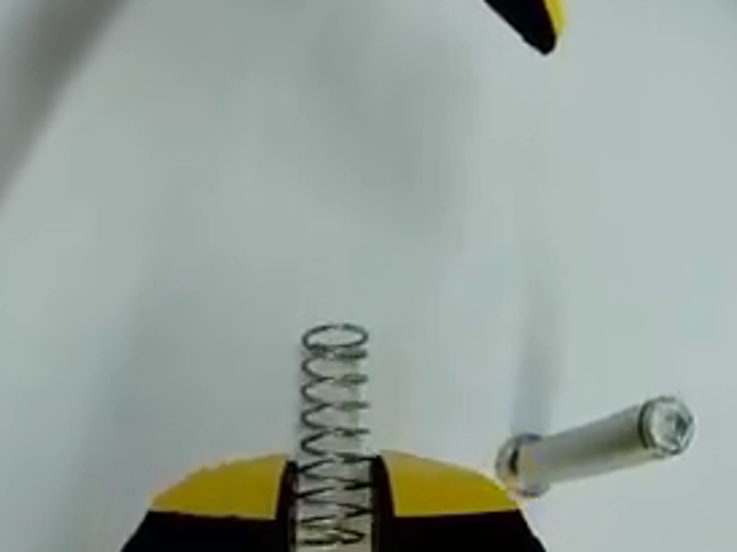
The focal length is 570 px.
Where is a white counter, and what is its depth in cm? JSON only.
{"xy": [238, 165], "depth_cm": 16.3}
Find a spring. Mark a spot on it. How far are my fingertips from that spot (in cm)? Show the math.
Where the fingertips would meet: pixel (329, 473), depth: about 12.5 cm
Spring: pixel (337, 383), depth: about 13.4 cm
Forward = object depth - fingertip depth = 13.4 - 12.5 = 0.9 cm
Right of the fingertips: about 0.2 cm
Down from the fingertips: about -2.0 cm
Straight-line distance = sqrt(forward^2 + right^2 + down^2) = sqrt(0.9^2 + 0.2^2 + (-2.0)^2) = 2.2 cm
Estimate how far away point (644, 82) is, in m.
0.213
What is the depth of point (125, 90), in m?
0.172
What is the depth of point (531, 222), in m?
0.166
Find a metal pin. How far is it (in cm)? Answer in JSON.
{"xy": [593, 445], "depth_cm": 9.4}
